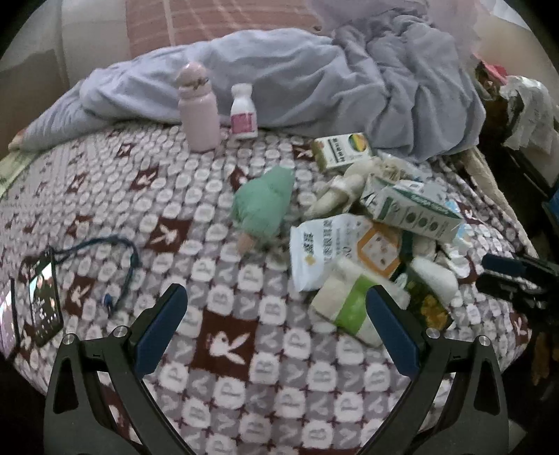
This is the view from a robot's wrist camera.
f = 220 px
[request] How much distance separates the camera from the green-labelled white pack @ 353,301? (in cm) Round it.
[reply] Looks like 16 cm.
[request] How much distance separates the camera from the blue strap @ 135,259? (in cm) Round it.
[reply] Looks like 20 cm.
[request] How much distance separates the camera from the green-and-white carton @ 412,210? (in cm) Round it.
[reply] Looks like 17 cm.
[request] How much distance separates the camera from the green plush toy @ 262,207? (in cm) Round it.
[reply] Looks like 20 cm.
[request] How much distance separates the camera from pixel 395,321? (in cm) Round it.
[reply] Looks like 7 cm.
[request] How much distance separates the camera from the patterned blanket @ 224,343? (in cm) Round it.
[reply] Looks like 16 cm.
